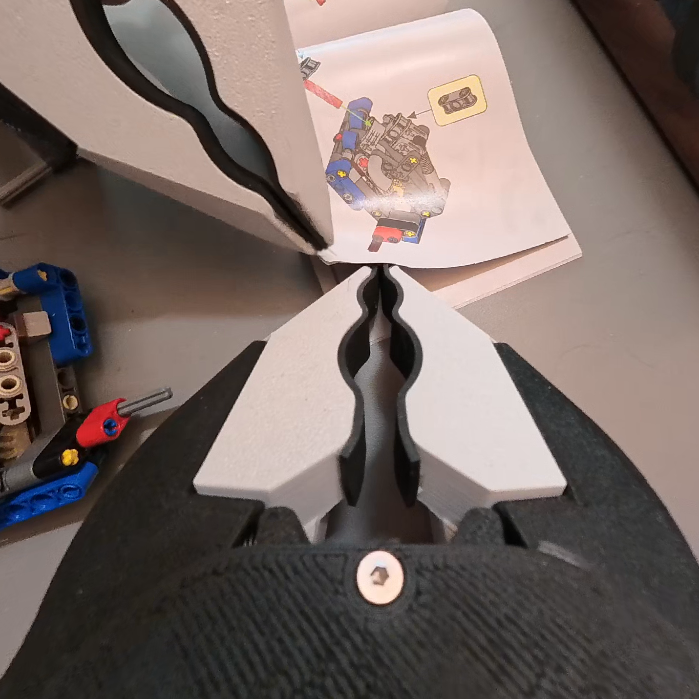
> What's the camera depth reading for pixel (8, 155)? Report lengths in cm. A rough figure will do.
The depth is 17 cm.
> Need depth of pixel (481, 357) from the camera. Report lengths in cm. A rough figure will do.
Estimated at 9 cm.
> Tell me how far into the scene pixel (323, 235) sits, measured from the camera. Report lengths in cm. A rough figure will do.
Estimated at 12 cm.
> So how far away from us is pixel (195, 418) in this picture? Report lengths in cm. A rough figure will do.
Looks like 8 cm.
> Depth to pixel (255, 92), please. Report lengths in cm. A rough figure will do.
9 cm or so.
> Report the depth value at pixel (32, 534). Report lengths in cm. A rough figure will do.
Depth: 14 cm.
